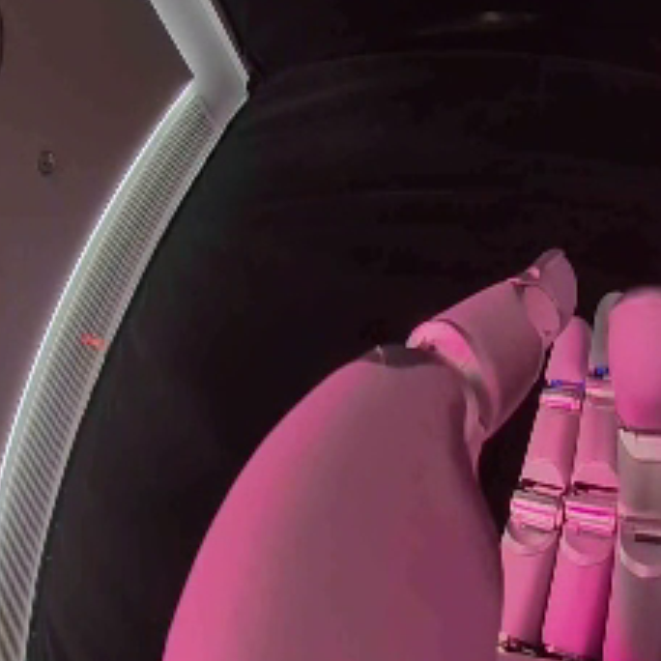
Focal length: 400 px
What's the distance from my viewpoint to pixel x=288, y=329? 921 mm.
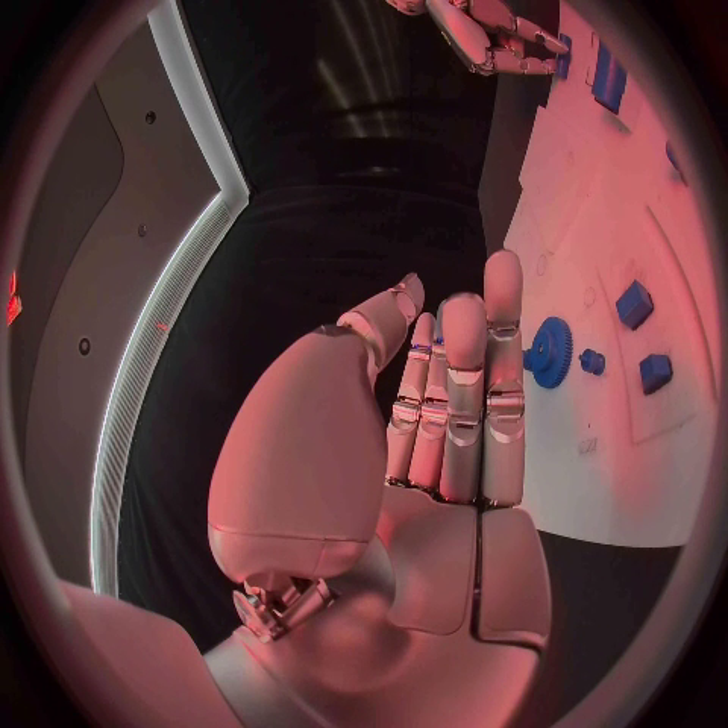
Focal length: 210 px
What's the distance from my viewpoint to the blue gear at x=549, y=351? 152 mm.
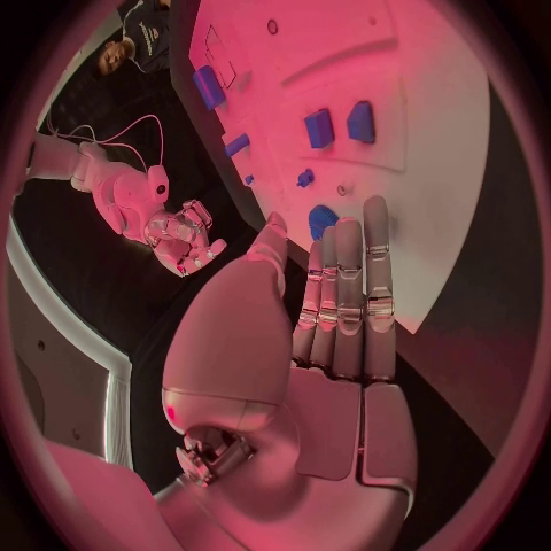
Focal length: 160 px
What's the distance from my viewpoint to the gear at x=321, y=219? 179 mm.
